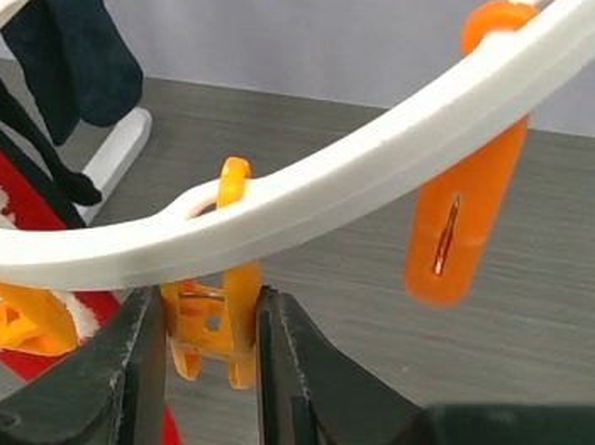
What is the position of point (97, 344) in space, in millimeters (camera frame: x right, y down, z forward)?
(-33, 20, 105)

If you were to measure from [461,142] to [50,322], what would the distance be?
10.7cm

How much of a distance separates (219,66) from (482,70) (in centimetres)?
60.6

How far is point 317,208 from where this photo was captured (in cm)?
11.8

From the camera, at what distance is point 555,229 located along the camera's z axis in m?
0.595

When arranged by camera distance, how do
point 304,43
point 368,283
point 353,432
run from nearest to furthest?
1. point 353,432
2. point 368,283
3. point 304,43

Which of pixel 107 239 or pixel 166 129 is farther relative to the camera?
pixel 166 129

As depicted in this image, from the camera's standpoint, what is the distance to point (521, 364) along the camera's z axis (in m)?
0.529

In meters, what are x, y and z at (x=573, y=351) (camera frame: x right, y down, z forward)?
(0.212, 0.100, 0.534)

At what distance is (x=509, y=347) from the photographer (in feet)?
1.763

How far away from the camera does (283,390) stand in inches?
4.44

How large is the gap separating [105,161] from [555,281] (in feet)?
1.374

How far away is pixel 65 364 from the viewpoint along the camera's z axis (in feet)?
0.312

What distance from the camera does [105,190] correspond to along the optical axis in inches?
24.69

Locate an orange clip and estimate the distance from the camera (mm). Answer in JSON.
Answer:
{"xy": [216, 313], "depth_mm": 140}

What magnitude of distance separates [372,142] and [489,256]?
0.494 m

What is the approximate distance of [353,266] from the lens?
583 mm

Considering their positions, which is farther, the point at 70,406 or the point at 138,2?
the point at 138,2
